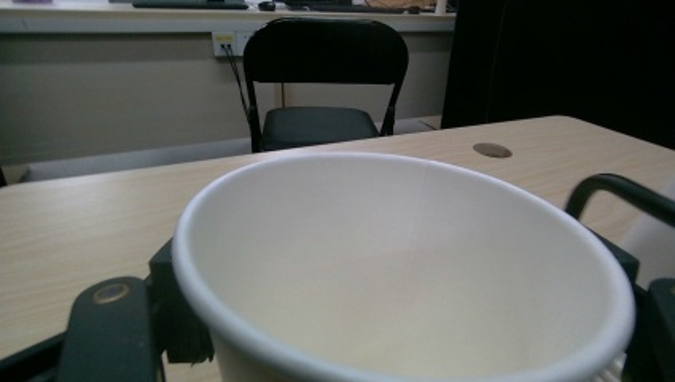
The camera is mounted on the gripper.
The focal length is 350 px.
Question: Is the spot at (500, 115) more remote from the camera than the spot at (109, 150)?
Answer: yes

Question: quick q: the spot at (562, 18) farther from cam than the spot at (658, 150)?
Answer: yes

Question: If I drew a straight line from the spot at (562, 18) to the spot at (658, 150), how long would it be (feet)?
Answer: 3.2

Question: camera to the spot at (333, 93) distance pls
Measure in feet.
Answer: 5.0

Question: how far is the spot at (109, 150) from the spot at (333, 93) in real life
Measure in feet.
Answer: 3.0

